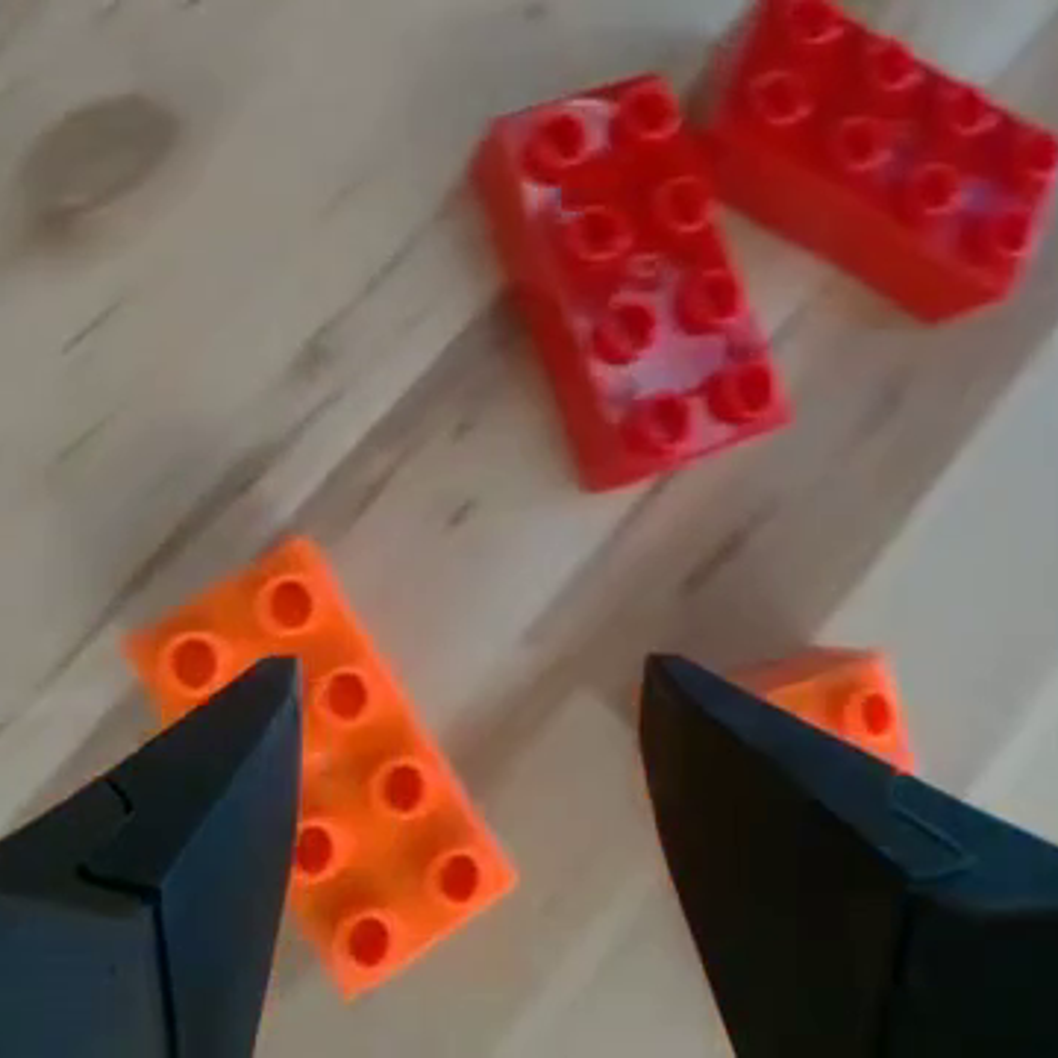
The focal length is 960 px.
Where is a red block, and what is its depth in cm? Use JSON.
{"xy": [592, 186], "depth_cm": 15.4}
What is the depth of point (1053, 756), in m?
0.186
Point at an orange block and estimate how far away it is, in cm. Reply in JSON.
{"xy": [404, 868], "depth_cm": 14.2}
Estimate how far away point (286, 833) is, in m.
0.093
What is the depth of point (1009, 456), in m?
0.188
